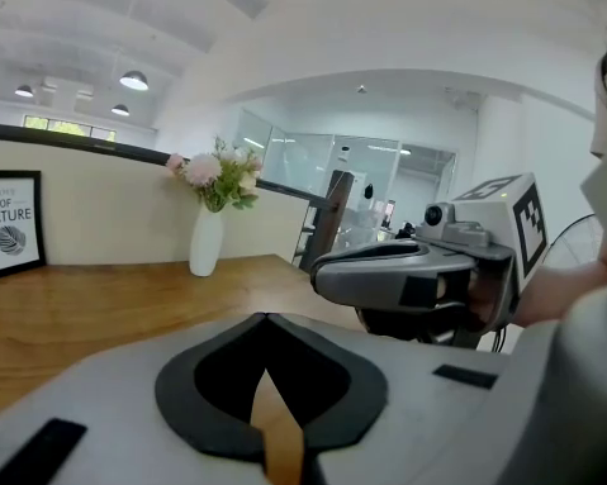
Query: How far into the scene is point column 170, row 250, counting from the camera, in cm? Round it. Just the number.
Result: 44
Query: Please report the distance between the lens and point column 213, row 131. Give it in cm. Round it. Just the number.
Result: 260
Query: Report the depth value at point column 332, row 147. Give it in cm. Round it. Just the number.
Result: 348
Query: Camera distance of point column 118, row 247, in cm? Round it. Just the number.
Result: 33
Query: Checking: how far is point column 332, row 147 from point column 117, row 85, in cm? Round it. Just the number.
Result: 572
Query: So how far away from us is point column 117, row 85 in this picture, in cm? Round it. Just the number.
Result: 241
